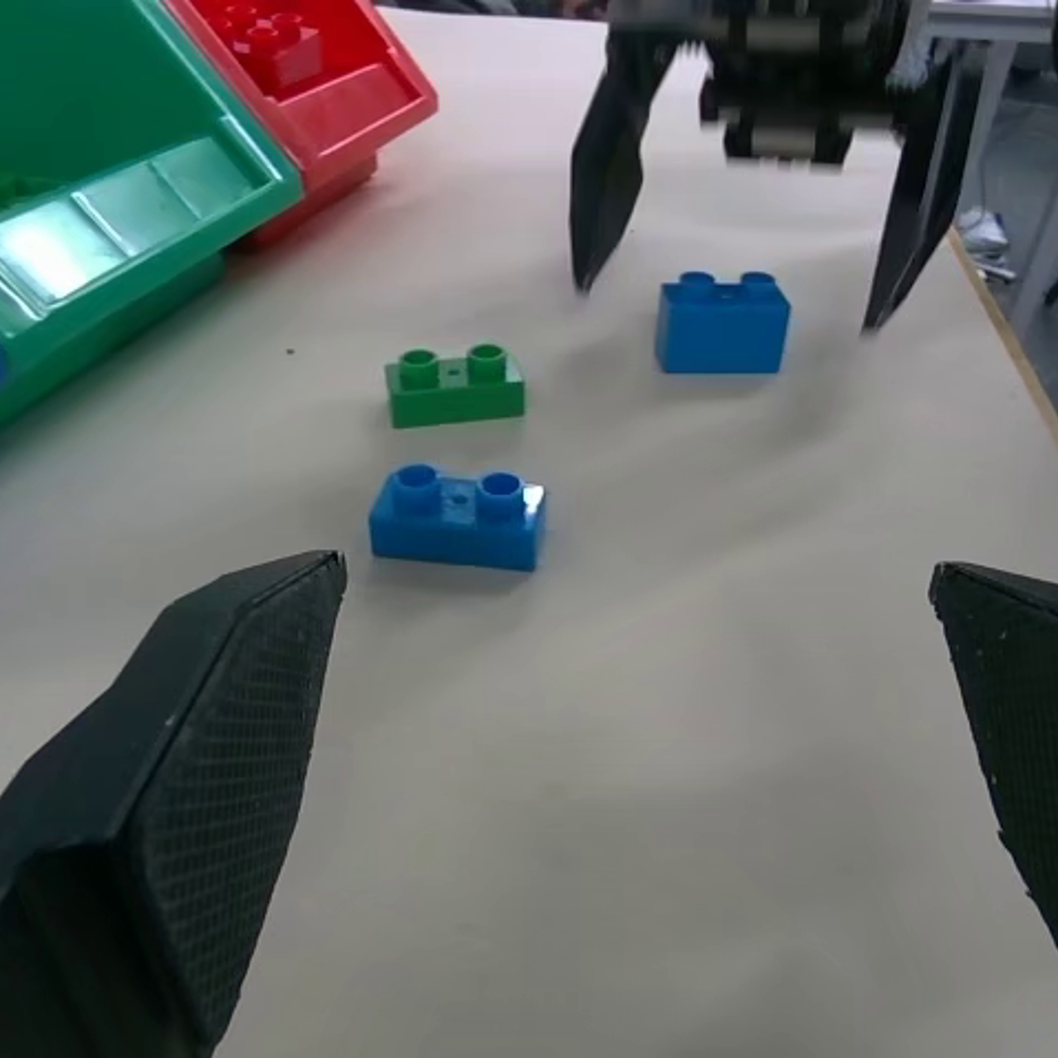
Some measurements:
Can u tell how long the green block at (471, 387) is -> Approximately 3.2 cm.
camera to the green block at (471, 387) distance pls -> 21.1 cm or so.
